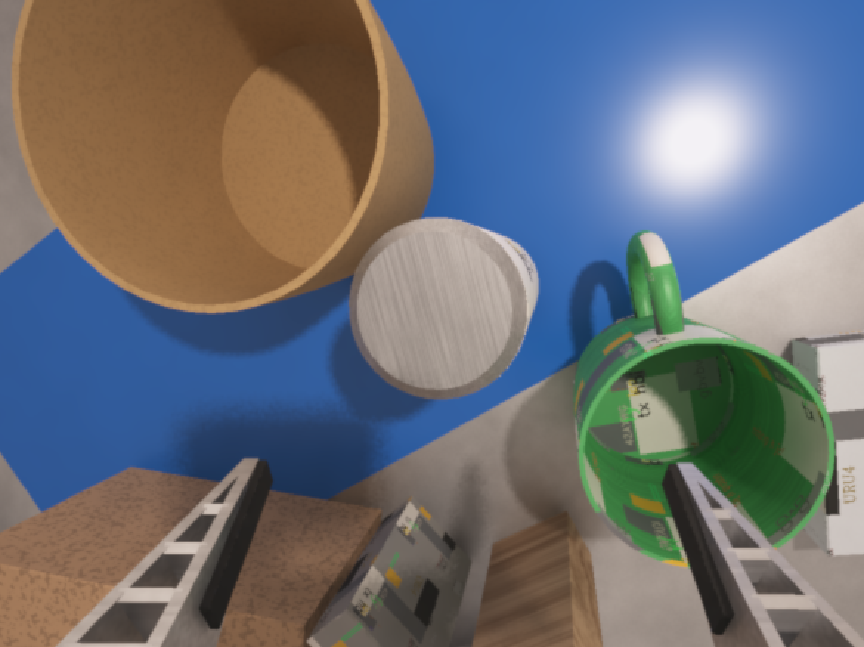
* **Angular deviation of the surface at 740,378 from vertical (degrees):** 2
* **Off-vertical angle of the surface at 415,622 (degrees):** 0
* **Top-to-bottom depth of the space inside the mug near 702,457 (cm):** 10
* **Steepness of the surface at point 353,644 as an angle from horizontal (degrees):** 0
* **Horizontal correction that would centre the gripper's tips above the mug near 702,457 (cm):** 7
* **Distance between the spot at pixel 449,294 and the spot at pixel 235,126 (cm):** 20
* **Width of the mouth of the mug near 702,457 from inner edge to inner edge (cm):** 8
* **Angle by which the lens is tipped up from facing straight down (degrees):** 14
